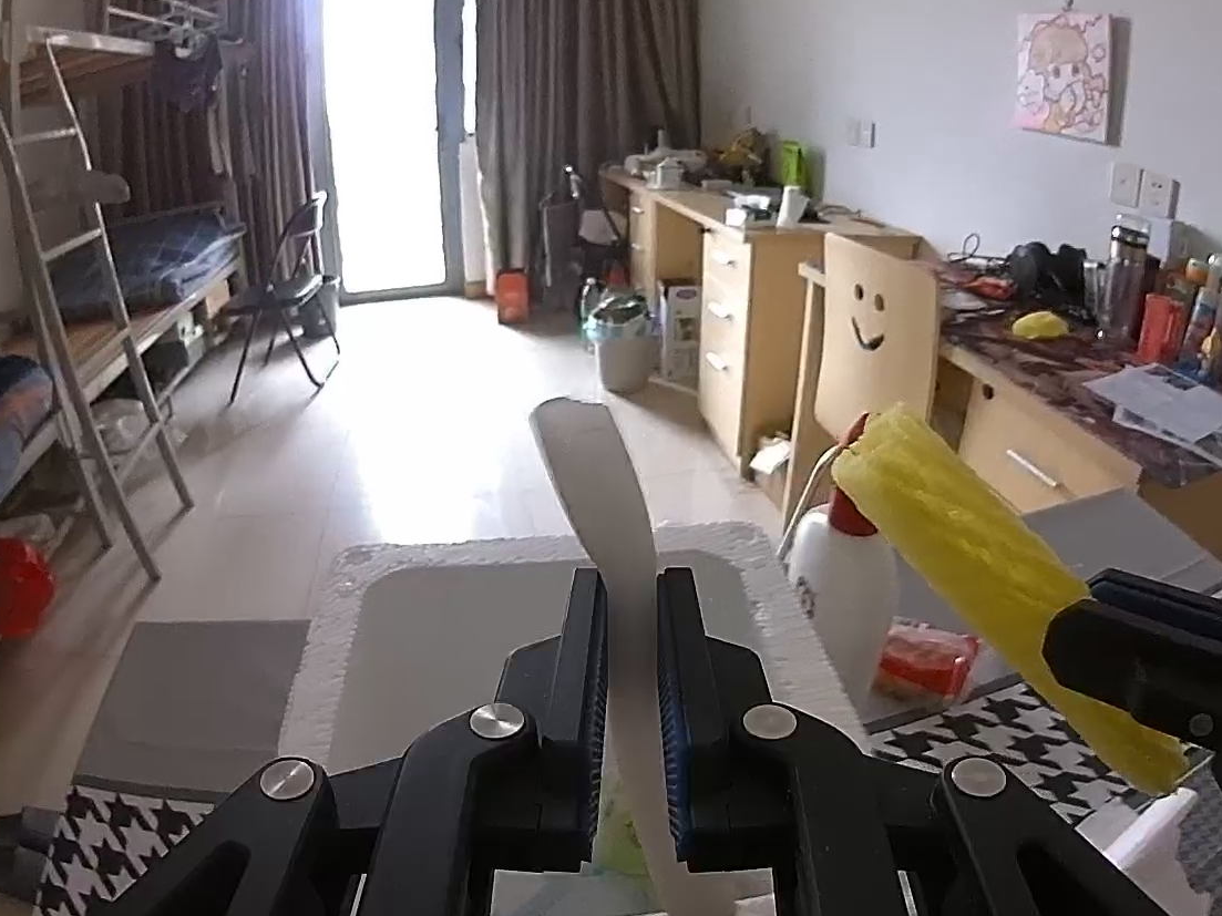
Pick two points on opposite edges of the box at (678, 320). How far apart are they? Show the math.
True size ≈ 36.3 cm
Endpoints: (676, 383), (680, 282)
Apparent size = √((680 − 676)² + (383 − 282)²) = 101 px
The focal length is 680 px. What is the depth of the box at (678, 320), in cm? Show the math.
Distance from the camera = focal length × true size ÷ apparent size = 680 × 36.3 ÷ 101 = 244.4 cm
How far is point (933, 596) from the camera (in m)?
0.441
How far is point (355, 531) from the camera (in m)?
1.683
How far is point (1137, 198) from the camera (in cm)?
101.0
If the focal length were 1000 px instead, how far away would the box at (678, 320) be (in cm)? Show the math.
Distance from the camera = focal length × true size ÷ apparent size = 1000 × 36.3 ÷ 101 = 359.4 cm
